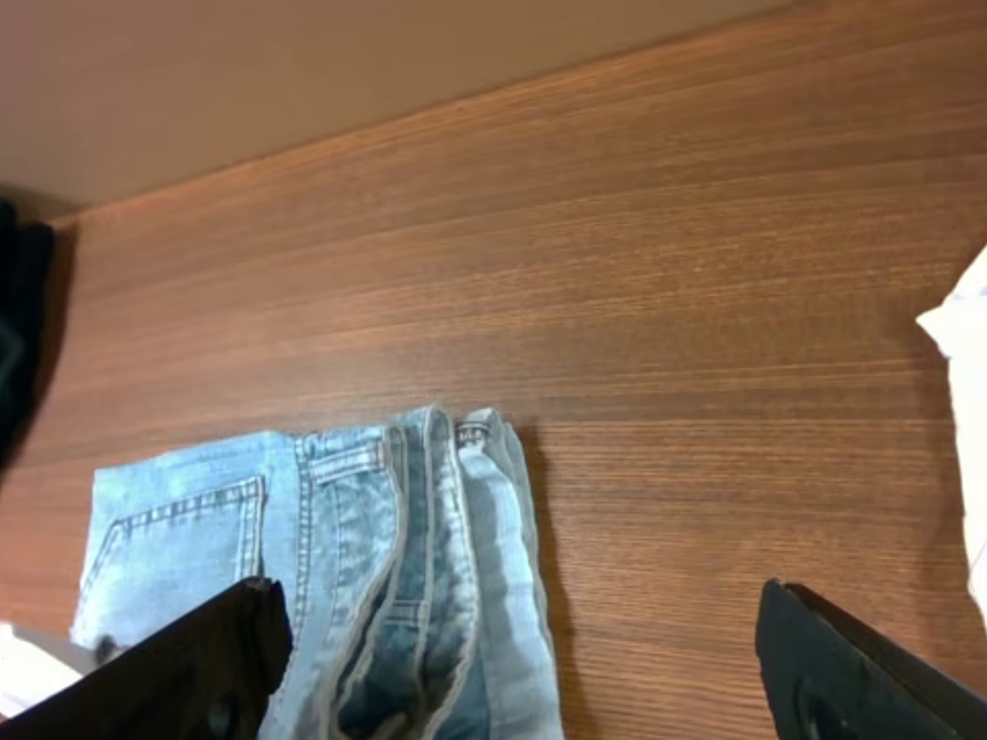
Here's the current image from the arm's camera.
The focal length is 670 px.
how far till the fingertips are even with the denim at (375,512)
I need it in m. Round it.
0.20 metres.
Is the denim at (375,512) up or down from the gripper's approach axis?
Down.
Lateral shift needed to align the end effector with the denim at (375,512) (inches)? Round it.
Left 3 inches.
